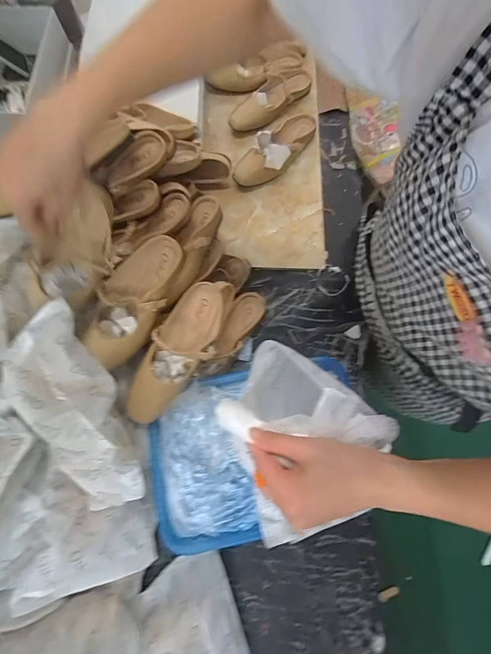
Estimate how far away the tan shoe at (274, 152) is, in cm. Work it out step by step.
Opposite edges: (306, 115), (238, 186)
Physical size parallel to the image plane ≈ 21.5 cm
Size in pixels = √((306 − 238)² + (186 − 115)²) = 98 px
Focal length ≈ 350 px
Depth = focal length × physical size / size in pixels = 350 × 21.5 / 98 = 76.8 cm
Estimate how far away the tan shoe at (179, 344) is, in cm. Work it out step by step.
Opposite edges: (223, 282), (134, 422)
Physical size parallel to the image plane ≈ 26.2 cm
Size in pixels = √((223 − 134)² + (422 − 282)²) = 166 px
Depth = focal length × physical size / size in pixels = 350 × 26.2 / 166 = 55.2 cm
